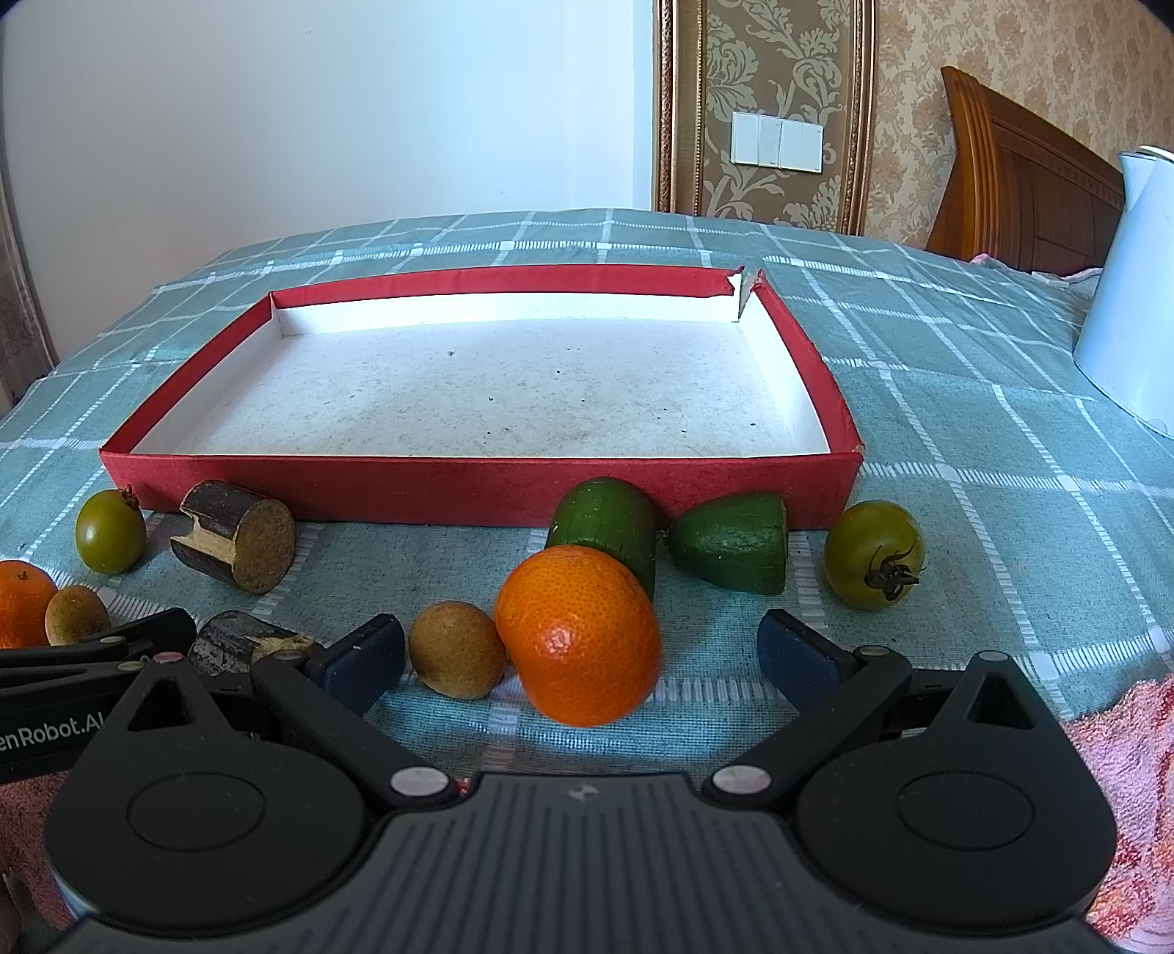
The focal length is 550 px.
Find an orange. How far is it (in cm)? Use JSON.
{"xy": [572, 614], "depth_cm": 11.6}
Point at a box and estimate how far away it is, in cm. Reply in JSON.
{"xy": [462, 395], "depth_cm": 25.7}
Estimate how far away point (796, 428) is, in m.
0.228
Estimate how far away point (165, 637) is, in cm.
11.6
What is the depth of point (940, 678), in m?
0.077
